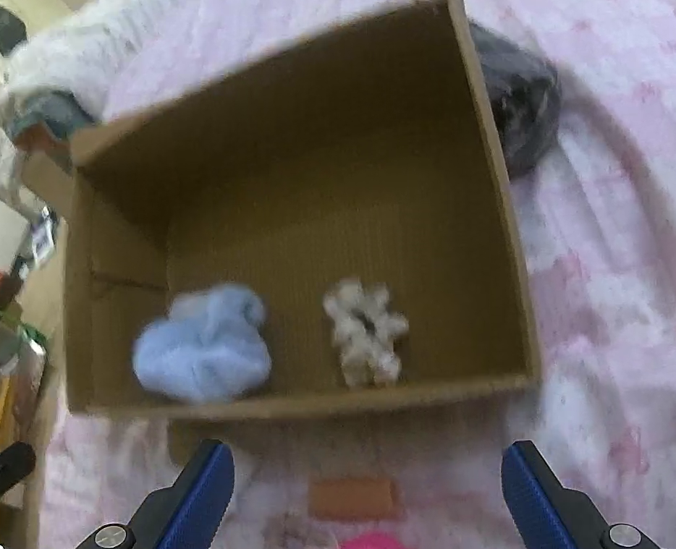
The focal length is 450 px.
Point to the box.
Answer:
[303,402]

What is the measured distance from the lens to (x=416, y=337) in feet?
0.835

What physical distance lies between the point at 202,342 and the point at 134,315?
0.100 meters

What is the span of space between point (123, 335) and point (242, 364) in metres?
0.123

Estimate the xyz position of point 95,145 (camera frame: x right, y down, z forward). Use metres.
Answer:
(-0.197, -0.111, 0.315)

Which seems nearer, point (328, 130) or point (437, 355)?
point (437, 355)

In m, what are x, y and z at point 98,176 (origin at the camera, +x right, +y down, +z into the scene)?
(-0.187, -0.082, 0.308)

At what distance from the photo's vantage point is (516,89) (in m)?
0.270

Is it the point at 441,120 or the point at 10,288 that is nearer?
the point at 441,120

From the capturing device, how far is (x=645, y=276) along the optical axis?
22.1 cm

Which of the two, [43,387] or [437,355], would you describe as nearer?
[437,355]

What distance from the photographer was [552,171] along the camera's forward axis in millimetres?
283

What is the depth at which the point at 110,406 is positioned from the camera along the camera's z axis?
0.280 meters

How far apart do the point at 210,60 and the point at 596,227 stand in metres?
0.630

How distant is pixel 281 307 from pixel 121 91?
548 mm

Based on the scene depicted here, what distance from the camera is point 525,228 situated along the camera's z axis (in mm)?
265

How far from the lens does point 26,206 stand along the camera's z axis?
2352mm

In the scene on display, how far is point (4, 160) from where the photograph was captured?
0.807m
